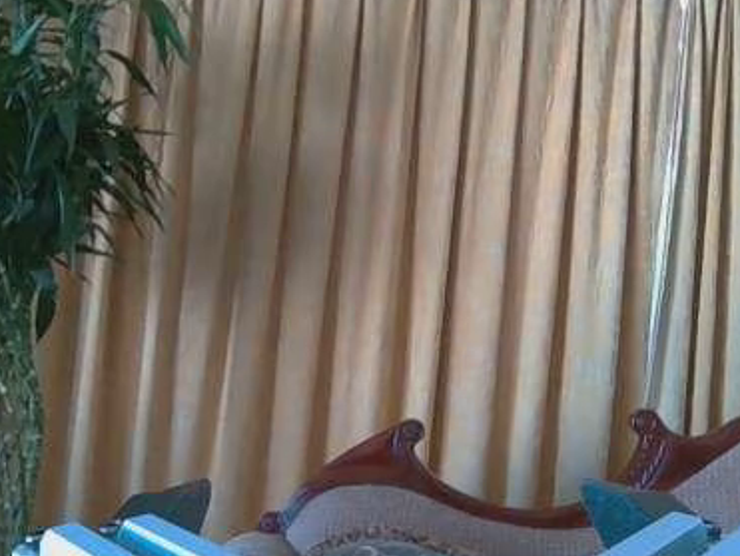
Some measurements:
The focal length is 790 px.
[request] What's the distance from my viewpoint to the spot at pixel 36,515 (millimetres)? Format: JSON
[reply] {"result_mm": 2366}
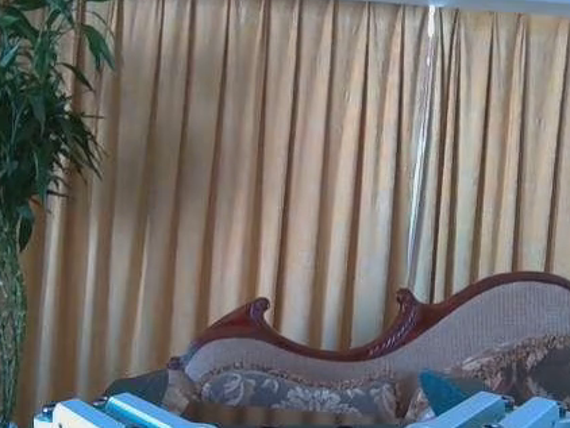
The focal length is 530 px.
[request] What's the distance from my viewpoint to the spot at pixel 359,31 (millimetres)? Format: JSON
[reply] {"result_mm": 2718}
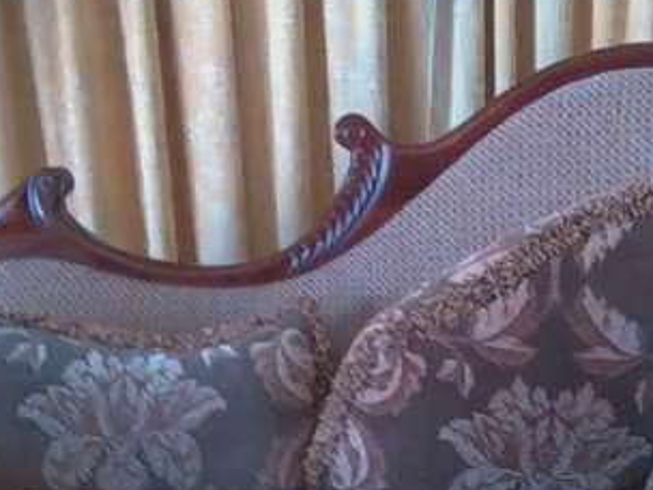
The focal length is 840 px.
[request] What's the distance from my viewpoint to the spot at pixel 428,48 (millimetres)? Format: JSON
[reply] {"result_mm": 1995}
